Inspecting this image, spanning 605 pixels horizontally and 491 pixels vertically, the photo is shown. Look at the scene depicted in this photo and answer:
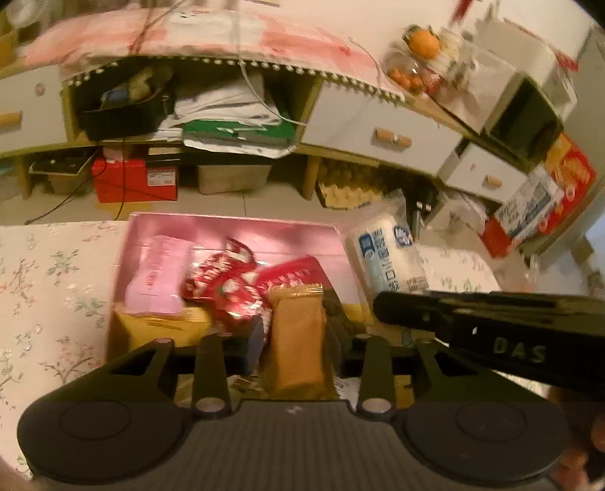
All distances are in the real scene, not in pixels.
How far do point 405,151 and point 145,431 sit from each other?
0.803 m

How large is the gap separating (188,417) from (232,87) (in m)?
0.638

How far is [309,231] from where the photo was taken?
0.267m

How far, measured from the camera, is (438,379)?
0.066 m

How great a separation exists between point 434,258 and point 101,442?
0.400 m

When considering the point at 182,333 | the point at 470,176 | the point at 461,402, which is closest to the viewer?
the point at 461,402

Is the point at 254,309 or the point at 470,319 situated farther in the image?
the point at 254,309

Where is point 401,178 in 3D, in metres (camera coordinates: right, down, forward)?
(0.380, -0.280, 0.916)

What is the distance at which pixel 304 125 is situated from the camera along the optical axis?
23.51 inches

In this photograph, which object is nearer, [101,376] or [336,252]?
[101,376]

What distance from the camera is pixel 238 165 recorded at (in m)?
0.698

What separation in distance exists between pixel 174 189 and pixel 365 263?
0.625 meters

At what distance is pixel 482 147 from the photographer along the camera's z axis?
688 mm

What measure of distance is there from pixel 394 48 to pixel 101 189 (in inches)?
37.24

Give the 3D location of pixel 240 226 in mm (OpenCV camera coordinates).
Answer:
(-47, -28, 243)

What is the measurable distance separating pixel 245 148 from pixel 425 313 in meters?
0.523

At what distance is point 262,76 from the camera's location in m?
0.535

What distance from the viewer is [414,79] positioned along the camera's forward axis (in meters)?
0.657

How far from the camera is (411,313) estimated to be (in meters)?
0.122

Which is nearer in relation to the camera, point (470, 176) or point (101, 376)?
point (101, 376)

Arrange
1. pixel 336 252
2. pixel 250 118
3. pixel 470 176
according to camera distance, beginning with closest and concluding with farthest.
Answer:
pixel 336 252 < pixel 250 118 < pixel 470 176

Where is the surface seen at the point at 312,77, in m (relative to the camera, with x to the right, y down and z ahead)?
(0.040, -0.379, 0.504)

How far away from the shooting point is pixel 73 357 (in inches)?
6.14
